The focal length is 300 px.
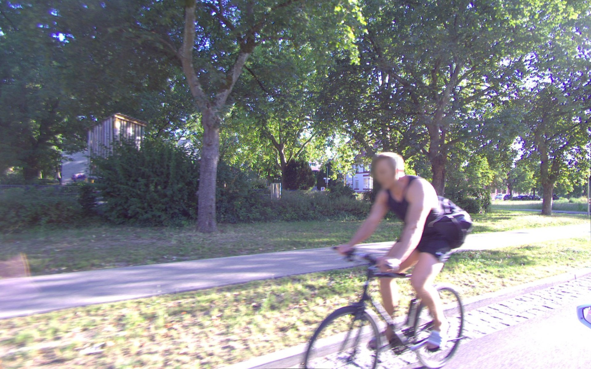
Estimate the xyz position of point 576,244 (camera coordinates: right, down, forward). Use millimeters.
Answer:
(7673, 1524, 8350)

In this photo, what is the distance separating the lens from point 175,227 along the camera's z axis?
8124 millimetres

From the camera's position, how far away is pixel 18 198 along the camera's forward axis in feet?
24.4

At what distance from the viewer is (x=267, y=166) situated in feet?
186

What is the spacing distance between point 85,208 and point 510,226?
1455 cm

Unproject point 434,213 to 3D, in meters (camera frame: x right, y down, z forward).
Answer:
(1.04, 0.20, 2.31)

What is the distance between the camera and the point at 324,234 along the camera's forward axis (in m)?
8.32

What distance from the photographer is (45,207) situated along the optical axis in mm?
7688

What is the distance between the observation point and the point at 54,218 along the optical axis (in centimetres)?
782

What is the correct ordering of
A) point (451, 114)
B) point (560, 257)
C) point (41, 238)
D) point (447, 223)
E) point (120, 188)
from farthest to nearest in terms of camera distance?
point (451, 114)
point (120, 188)
point (560, 257)
point (41, 238)
point (447, 223)

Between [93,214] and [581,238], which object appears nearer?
[93,214]

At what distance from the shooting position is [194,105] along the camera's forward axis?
7367mm

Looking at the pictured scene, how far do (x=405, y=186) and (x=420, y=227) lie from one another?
0.46 m

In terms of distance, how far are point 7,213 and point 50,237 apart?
72.5 inches

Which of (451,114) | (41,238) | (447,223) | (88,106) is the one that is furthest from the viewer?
(451,114)

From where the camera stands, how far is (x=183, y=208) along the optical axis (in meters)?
9.26

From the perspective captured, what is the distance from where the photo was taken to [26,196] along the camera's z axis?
7.70 m

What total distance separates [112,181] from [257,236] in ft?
14.5

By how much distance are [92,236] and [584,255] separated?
11207 millimetres

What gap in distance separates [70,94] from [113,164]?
2.17 m

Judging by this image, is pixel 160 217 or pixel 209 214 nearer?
pixel 209 214

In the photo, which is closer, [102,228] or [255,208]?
[102,228]

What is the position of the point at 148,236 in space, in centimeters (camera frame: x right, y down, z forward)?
(-344, 111, 699)
